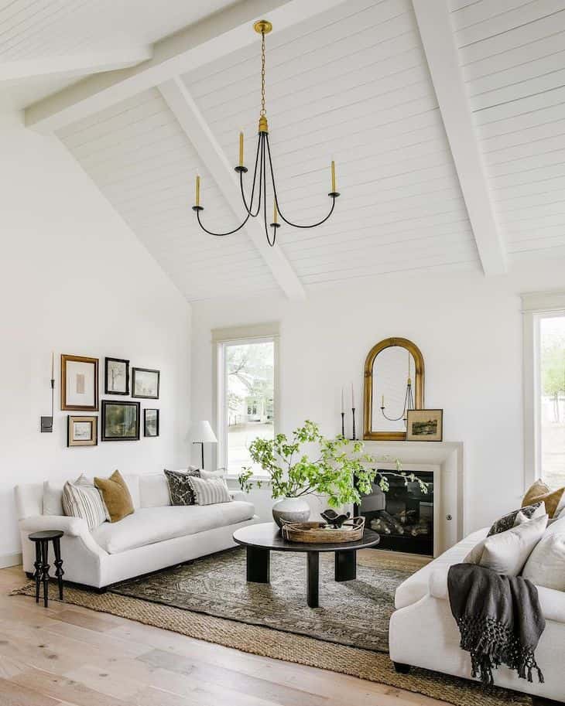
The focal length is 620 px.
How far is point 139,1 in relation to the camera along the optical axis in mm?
3988

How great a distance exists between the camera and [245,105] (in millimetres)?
5000

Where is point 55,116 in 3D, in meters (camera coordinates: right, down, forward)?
(-1.96, -2.04, 5.34)

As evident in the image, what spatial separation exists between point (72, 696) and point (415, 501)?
3.61 m

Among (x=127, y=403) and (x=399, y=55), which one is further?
(x=127, y=403)

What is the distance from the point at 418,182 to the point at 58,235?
3.33 meters

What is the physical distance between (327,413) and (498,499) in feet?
6.03

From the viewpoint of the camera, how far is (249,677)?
2943 mm

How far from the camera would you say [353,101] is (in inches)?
184

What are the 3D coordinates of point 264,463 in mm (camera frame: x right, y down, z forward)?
(-126, 767, 4293)

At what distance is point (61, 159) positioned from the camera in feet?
19.5

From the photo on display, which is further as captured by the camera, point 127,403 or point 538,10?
point 127,403

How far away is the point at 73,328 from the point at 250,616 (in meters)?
3.36

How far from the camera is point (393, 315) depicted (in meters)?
6.04

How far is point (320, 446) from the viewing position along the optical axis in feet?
20.5

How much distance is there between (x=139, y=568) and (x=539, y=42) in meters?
4.47

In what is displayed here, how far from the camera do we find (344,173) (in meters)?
5.24

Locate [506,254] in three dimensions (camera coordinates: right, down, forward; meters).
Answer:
(1.94, -0.86, 5.37)

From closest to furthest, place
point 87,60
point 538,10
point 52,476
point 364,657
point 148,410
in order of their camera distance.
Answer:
point 364,657
point 538,10
point 87,60
point 52,476
point 148,410

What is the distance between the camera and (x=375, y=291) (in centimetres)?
616

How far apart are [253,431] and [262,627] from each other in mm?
3442

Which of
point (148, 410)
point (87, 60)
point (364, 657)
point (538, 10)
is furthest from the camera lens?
point (148, 410)

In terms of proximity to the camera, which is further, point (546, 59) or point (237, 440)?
point (237, 440)
